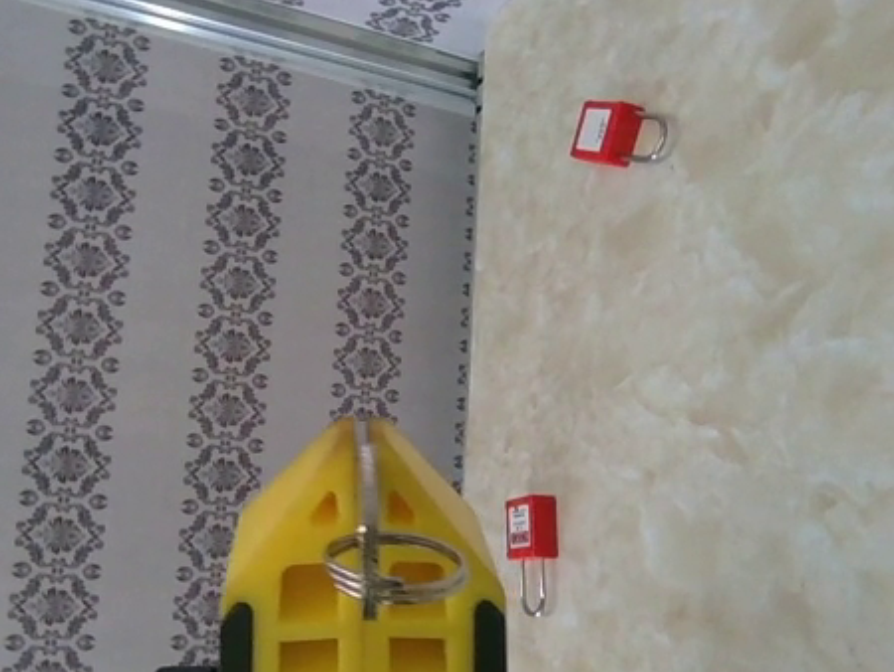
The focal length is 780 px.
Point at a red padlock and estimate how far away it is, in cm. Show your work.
Position in the image: (610, 124)
Endpoints: (615, 166), (627, 104)
Size in pixels = √((627 - 615)² + (166 - 104)²) = 63 px
Real size ≈ 3.9 cm
Distance = focal length × real size / size in pixels = 780 × 3.9 / 63 = 48.3 cm
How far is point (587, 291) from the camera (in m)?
0.555
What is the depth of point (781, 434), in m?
0.389
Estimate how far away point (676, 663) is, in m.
0.441
